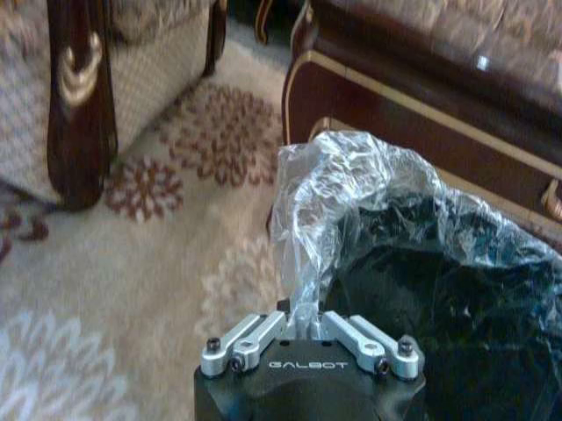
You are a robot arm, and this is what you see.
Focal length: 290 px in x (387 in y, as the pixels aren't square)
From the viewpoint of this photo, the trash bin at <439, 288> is 22 cm away.
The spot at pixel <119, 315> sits 59 cm from the camera.
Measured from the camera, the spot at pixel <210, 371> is 13 cm away.
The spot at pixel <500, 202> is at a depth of 66 cm.
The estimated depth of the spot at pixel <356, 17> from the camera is 53 cm.
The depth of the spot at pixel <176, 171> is 89 cm.
